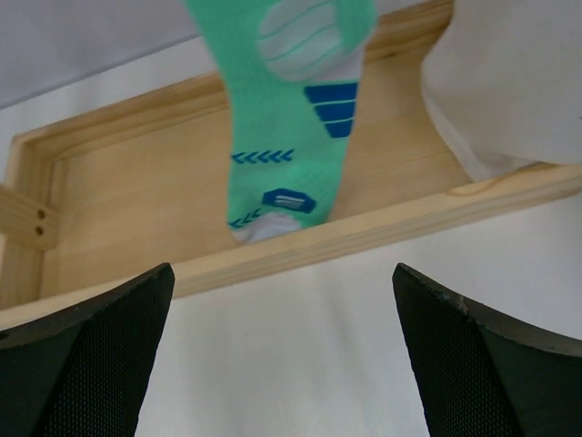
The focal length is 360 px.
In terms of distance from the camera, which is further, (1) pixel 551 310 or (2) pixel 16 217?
(2) pixel 16 217

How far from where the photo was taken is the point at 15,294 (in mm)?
363

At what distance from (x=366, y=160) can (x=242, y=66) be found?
212 millimetres

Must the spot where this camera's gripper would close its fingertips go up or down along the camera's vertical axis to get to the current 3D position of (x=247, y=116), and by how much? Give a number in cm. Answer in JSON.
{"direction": "up", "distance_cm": 8.5}

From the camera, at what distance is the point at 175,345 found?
34.1 cm

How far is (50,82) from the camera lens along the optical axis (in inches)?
21.62

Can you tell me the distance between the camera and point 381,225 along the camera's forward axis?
11.59 inches

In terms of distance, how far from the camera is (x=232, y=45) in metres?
0.176

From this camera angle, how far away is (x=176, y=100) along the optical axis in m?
0.418

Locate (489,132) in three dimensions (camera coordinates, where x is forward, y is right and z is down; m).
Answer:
(0.289, 0.162, -0.073)

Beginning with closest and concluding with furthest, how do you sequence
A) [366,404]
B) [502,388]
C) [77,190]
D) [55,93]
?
[502,388] → [366,404] → [77,190] → [55,93]

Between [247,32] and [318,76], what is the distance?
56 millimetres

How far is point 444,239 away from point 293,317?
6.17 inches

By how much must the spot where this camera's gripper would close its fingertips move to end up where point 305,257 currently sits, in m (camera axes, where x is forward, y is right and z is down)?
(0.173, 0.016, 0.012)

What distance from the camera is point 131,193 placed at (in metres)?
0.419

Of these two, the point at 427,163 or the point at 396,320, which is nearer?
the point at 396,320

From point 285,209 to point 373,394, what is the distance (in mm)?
170

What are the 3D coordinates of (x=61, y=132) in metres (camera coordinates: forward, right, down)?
(0.423, -0.275, -0.107)

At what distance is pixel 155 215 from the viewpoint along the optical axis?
1.313 feet

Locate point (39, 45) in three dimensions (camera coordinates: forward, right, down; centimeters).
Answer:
(50.2, -35.8, -25.1)

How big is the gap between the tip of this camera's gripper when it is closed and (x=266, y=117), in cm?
11.6

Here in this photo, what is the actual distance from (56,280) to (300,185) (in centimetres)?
30.5

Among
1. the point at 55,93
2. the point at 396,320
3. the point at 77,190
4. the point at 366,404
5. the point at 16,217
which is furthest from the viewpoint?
the point at 55,93

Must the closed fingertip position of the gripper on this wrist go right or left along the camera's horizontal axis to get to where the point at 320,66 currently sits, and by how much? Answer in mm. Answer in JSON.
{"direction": "right", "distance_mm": 21}

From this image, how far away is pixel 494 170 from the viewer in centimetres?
31.7

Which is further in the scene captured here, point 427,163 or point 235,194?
point 427,163

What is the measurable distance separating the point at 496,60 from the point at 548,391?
0.247 metres
